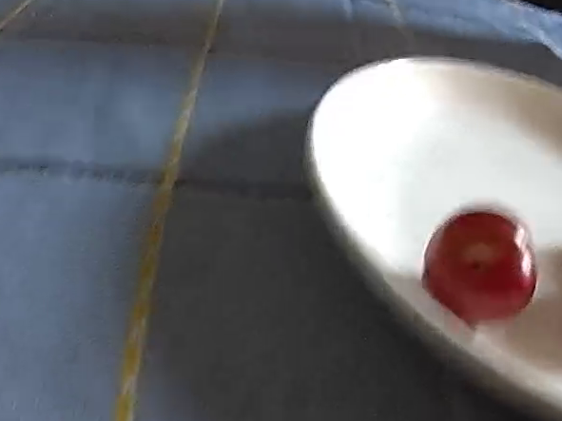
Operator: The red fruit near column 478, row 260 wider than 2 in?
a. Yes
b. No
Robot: b. No
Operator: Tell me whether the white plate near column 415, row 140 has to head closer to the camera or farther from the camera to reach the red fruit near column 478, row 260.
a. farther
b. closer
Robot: b. closer
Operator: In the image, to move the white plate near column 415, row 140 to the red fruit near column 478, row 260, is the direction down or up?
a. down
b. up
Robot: a. down
